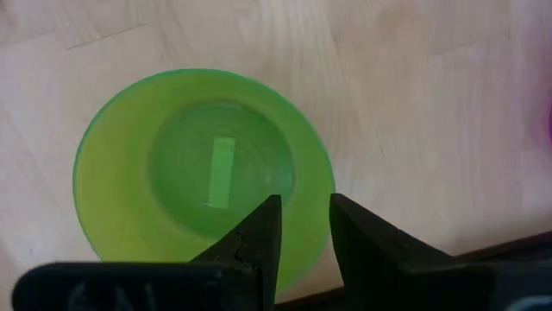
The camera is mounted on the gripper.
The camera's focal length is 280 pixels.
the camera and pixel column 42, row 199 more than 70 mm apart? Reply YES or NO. YES
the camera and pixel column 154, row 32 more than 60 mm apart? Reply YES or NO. YES
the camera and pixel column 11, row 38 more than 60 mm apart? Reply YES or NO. YES
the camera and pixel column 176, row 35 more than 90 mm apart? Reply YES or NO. YES
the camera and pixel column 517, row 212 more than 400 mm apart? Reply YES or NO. NO
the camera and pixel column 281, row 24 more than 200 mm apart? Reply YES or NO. NO
